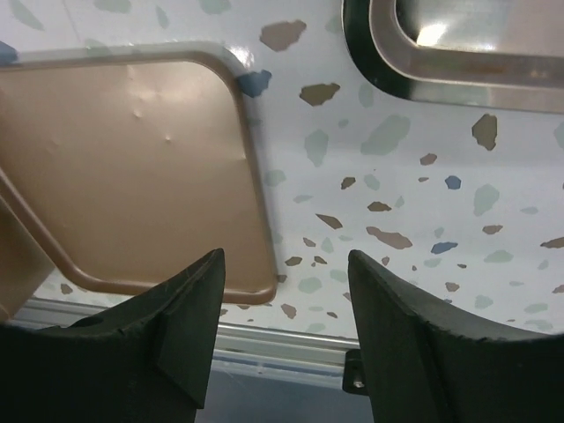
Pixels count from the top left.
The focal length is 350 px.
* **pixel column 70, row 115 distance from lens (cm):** 19.7
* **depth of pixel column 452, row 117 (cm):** 16.3
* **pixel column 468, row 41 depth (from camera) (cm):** 14.0
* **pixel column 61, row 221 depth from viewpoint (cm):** 25.9
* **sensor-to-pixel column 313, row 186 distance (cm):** 20.2
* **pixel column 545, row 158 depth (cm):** 16.8
